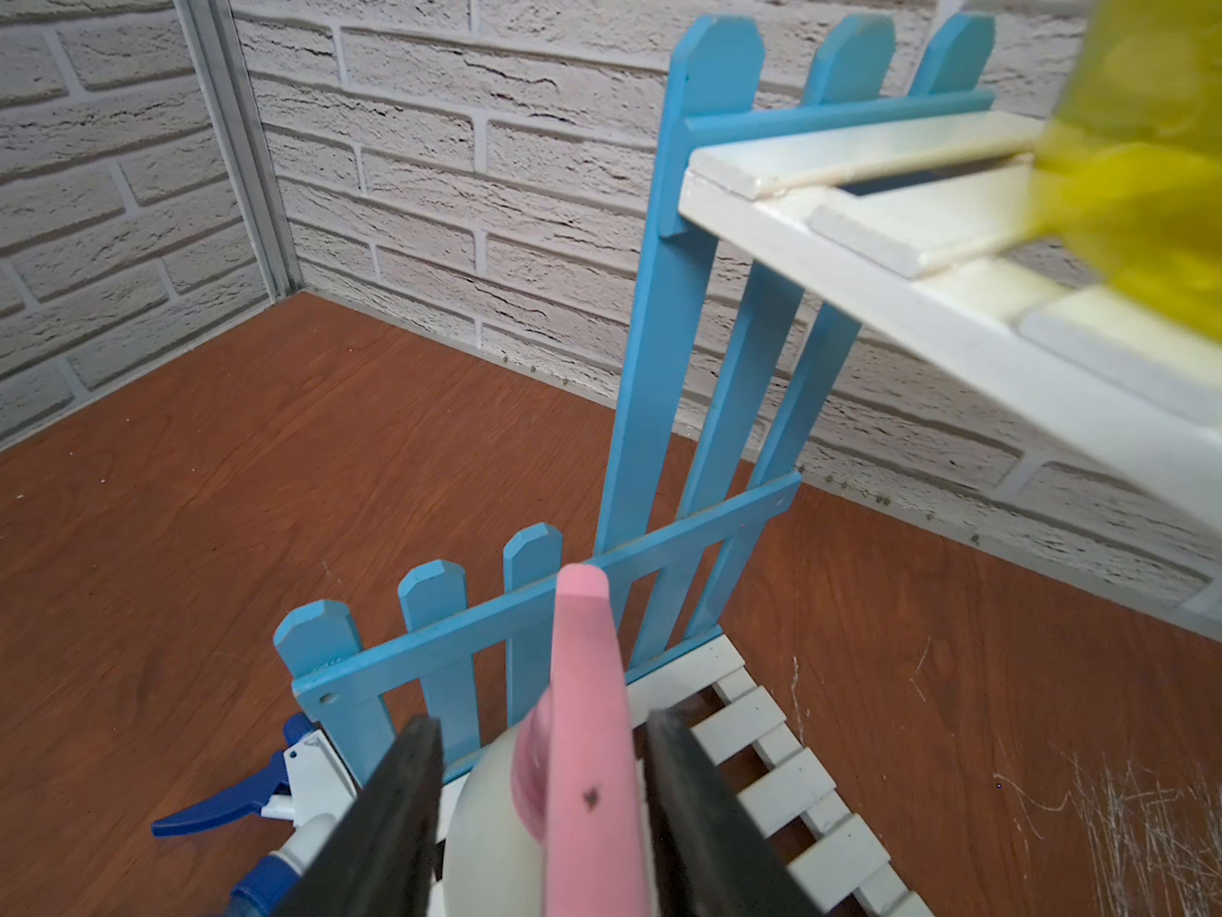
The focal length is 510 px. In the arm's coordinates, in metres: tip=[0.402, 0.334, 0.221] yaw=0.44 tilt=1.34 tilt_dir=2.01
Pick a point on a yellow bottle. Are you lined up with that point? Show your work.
Yellow bottle: at (1156, 212)
Going straight down, the gripper lands at: (551, 743)
Offset right in the image ≈ 0.067 m
Offset up in the image ≈ 0.020 m
Image right, in the arm's axes = (cos(yaw), sin(yaw)) = (cos(0.44), sin(0.44)) = (0.905, 0.426)
Image up, in the arm's axes = (-sin(yaw), cos(yaw)) = (-0.426, 0.905)
Move = offset right × image right + offset up × image up = 0.067 × (0.905, 0.426) + 0.020 × (-0.426, 0.905) = (0.052, 0.047) m
Target = tip + move = (0.402, 0.334) + (0.052, 0.047) = (0.454, 0.381) m
Distance to move = √(0.052² + 0.047²) = 0.070 m
Lined up (within 0.02 m)? 0.070 ≥ 0.02, so no
